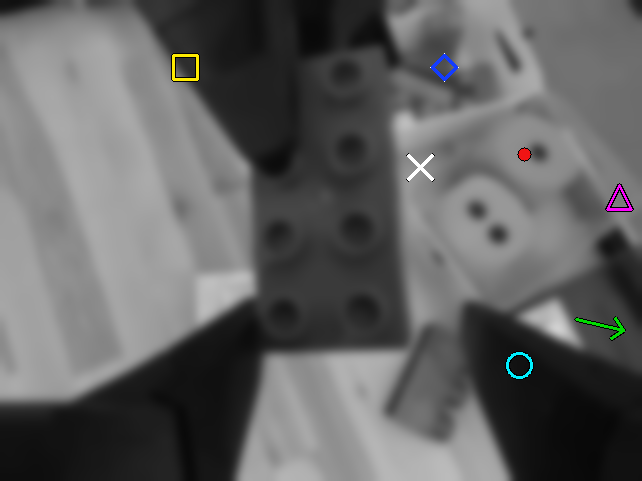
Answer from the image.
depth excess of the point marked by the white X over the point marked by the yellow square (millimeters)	386
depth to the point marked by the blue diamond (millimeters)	467
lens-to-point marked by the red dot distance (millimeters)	391
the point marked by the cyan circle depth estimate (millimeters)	79
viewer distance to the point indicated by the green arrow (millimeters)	442
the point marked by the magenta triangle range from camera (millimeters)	406
